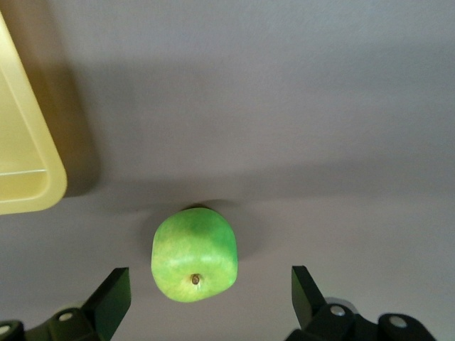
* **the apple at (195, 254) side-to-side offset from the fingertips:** Left by 1.5 centimeters.
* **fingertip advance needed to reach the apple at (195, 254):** 5.2 centimeters.
